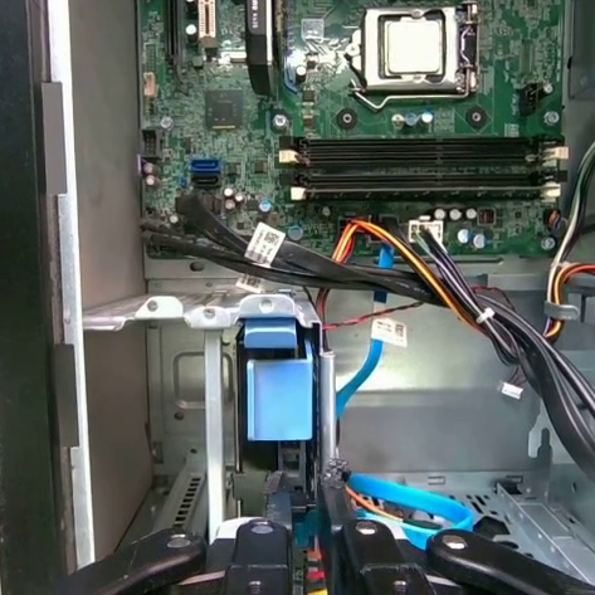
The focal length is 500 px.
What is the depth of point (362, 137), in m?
0.29
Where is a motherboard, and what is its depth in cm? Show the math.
Location: (310, 111)
Opposite edges: (140, 123), (560, 123)
Size in the image = 560 − 140 = 420 px
Real size ≈ 24.3 cm
Distance = focal length × real size / size in the image = 500 × 24.3 / 420 = 28.9 cm
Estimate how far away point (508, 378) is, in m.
0.32
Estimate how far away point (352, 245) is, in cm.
26.4
